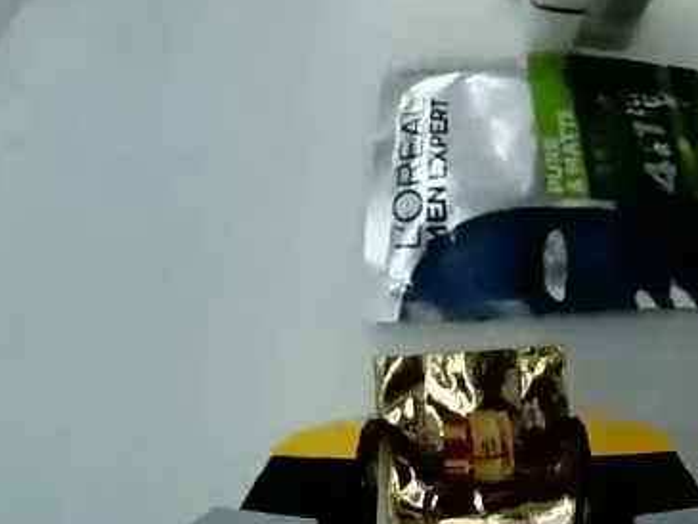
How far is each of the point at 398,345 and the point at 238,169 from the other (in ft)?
0.34

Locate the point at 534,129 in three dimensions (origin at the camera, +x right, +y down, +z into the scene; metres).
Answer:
(0.069, -0.052, 0.137)

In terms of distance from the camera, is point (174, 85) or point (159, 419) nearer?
point (159, 419)

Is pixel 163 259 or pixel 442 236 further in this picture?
pixel 163 259

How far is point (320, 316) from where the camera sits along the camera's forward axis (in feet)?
0.47

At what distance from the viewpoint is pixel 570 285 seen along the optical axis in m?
0.12

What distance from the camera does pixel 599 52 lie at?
14.2 cm

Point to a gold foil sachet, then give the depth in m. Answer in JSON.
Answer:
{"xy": [475, 438], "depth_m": 0.106}

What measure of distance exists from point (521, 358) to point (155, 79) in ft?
0.81

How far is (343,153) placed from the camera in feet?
0.52

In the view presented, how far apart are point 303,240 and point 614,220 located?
11.4cm

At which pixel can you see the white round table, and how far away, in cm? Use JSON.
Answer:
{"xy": [155, 161], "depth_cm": 19.0}

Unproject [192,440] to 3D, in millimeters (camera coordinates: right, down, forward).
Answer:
(-67, 69, 143)

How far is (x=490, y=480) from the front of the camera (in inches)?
3.87

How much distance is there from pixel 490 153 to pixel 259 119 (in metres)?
0.10

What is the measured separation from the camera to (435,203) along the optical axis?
0.14 meters

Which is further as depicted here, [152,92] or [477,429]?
[152,92]

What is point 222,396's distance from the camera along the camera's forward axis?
14.5cm

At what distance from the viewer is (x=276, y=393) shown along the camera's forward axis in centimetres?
13.9
